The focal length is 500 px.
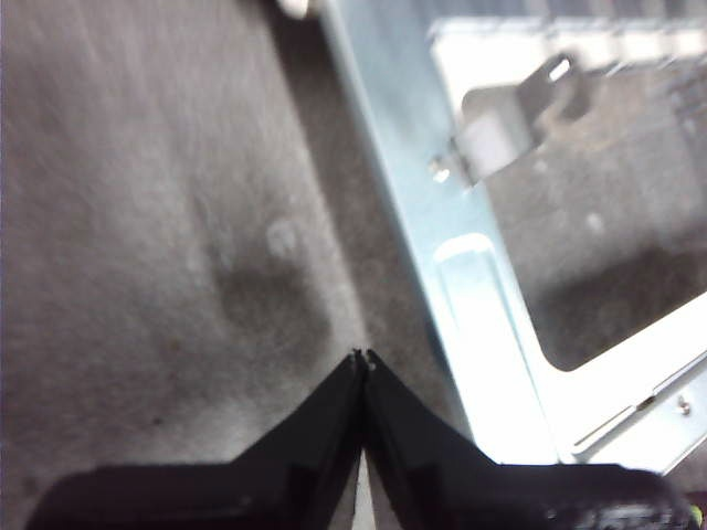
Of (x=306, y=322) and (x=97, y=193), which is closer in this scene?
(x=97, y=193)

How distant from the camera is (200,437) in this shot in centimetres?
13.6

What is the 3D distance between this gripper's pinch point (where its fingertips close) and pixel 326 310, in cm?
4.2

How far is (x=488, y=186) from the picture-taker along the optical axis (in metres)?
0.205

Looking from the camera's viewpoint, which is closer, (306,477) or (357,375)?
(306,477)

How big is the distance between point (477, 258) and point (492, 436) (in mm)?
44

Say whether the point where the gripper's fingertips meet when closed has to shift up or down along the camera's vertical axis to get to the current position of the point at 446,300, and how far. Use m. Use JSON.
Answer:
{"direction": "up", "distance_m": 0.021}

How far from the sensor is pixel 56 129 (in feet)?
0.442

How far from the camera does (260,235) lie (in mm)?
155

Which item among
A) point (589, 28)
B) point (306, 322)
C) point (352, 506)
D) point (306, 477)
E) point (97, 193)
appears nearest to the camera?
point (306, 477)

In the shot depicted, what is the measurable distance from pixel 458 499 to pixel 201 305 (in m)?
0.107

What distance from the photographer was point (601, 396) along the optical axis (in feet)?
0.487

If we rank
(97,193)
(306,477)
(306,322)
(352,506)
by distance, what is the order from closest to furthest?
(306,477), (352,506), (97,193), (306,322)

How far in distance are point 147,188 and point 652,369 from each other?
0.164 m

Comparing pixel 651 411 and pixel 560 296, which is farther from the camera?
pixel 560 296

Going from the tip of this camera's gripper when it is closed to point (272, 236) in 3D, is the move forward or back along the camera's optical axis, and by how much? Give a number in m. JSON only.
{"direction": "forward", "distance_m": 0.034}

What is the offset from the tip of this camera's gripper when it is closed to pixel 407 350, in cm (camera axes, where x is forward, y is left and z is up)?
(4.9, -1.5, 0.0)

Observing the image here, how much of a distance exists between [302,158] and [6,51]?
85 mm

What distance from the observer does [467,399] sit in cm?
12.2

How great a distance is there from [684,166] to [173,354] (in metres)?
0.281

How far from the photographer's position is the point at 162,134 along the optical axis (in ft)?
0.484

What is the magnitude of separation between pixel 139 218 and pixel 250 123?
0.153 feet

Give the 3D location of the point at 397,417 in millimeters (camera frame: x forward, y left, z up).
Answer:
(93, -7, -28)

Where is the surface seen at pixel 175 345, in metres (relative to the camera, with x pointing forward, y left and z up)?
(0.138, 0.051, -0.022)

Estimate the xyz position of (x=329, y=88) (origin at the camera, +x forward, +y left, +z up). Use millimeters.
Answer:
(178, 11, 63)

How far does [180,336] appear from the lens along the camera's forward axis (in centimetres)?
13.9

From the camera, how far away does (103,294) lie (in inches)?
5.20
